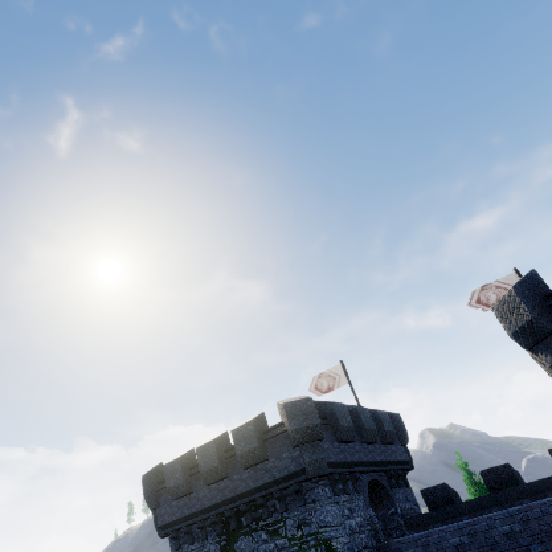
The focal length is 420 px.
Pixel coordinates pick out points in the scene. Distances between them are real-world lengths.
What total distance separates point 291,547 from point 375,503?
6.54 metres

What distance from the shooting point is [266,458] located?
18446mm

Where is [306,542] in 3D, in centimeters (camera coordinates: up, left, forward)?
(-1098, -111, 1695)

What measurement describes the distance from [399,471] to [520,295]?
13337mm

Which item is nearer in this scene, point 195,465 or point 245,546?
point 245,546

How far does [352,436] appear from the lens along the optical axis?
66.5 feet

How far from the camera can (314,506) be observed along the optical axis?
679 inches

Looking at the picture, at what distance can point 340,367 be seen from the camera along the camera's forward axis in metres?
28.5

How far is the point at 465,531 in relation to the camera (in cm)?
1657

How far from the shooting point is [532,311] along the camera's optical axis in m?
14.4

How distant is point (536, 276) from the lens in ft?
50.2

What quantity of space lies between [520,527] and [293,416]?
347 inches

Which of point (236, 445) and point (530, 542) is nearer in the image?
point (530, 542)

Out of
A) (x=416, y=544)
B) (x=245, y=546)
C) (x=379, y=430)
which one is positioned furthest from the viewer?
(x=379, y=430)

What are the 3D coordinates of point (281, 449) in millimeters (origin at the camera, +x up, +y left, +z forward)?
(-7768, -88, 18376)

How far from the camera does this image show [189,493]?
20.3 m

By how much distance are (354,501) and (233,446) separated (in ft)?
19.2

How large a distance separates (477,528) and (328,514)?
5422 mm

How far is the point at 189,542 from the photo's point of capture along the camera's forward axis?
65.5ft

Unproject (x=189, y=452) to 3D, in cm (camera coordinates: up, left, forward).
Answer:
(-955, 474, 2172)

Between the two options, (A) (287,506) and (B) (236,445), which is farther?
(B) (236,445)

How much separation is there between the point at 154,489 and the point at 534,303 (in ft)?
64.6

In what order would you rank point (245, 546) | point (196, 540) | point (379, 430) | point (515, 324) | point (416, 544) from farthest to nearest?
point (379, 430), point (196, 540), point (245, 546), point (416, 544), point (515, 324)
